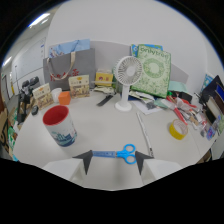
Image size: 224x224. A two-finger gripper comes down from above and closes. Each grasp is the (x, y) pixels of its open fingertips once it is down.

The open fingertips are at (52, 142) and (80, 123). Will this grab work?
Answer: No

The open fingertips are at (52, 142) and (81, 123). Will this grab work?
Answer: No

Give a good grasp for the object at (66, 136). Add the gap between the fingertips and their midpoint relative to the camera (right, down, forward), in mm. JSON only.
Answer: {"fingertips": [[45, 129], [72, 115]], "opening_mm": 90, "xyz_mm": [-145, 27, 204]}

